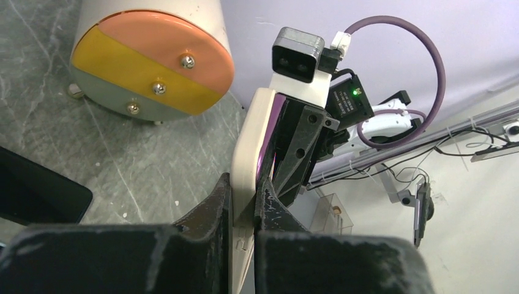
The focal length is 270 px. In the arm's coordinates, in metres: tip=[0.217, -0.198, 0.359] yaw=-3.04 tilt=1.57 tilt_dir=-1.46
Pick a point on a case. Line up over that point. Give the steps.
Case: at (252, 141)
Where the gripper would land: (49, 278)
Error right in the picture ≈ -0.018 m, ignoring height (the point only appears right of the landing spot because of the viewpoint)
Error up in the picture ≈ 0.006 m
Picture right, in the arm's axes = (cos(yaw), sin(yaw)) = (cos(-3.04), sin(-3.04)) = (-0.995, -0.101)
Picture up, in the arm's axes = (-sin(yaw), cos(yaw)) = (0.101, -0.995)
Move = error right · picture right + error up · picture up = -0.018 · (-0.995, -0.101) + 0.006 · (0.101, -0.995) = (0.019, -0.004) m
New position = tip + move = (0.217, -0.198) + (0.019, -0.004) = (0.236, -0.202) m
Distance to move = √(0.019² + (-0.004)²) = 0.019 m
Lined up already (within 0.02 m)? 0.019 < 0.02, so yes
